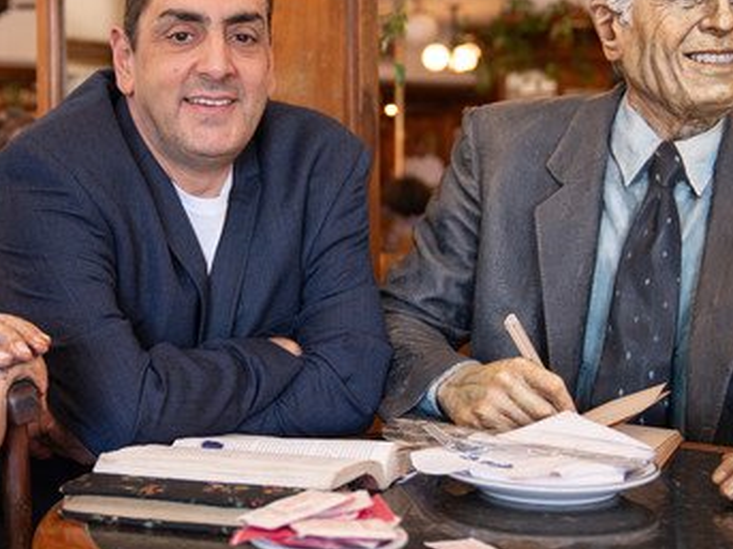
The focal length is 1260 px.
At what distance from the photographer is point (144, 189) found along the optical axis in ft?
6.44

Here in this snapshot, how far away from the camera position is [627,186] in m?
2.11

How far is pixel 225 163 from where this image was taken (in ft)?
6.69

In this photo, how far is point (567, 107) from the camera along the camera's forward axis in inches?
87.2

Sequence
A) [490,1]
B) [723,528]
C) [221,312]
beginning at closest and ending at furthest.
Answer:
[723,528], [221,312], [490,1]

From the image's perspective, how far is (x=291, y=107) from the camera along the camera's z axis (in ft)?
7.34

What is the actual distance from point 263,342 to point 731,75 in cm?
80

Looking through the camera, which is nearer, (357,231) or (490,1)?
(357,231)

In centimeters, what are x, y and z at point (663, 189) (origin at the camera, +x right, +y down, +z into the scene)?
(46, -13, 205)

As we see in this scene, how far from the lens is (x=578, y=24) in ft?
36.1

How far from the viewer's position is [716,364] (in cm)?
197

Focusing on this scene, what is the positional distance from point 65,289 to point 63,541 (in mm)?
633

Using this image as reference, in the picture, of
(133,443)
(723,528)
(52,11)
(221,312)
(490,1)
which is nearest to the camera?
(723,528)

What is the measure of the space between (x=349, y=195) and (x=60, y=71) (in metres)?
1.23

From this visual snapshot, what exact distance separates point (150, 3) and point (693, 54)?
0.83m

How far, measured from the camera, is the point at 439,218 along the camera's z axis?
2.21 metres

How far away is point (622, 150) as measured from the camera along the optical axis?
2.12m

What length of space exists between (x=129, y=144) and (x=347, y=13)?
1.05 meters

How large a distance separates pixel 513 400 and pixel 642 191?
548mm

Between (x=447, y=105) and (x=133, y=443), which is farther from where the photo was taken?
(x=447, y=105)

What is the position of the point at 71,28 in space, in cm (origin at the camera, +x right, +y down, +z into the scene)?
(-72, -61, 304)

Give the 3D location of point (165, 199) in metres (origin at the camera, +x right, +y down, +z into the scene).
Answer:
(-0.32, -0.12, 2.00)
